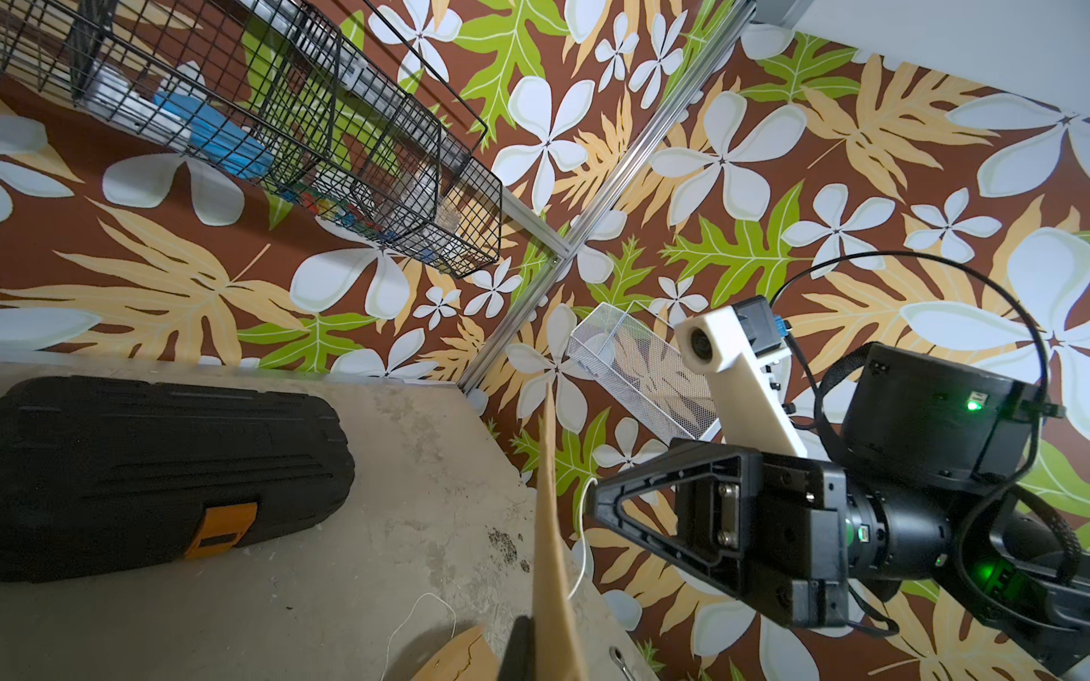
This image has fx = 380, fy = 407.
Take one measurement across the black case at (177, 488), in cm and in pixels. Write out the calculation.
Actual size ≈ 13.7 cm
Opposite edges: (177, 385), (177, 558)
Size in pixels = 558 - 385 = 173 px
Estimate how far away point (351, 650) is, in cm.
34.0
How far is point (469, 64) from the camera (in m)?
0.459
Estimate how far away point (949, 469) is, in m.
0.199
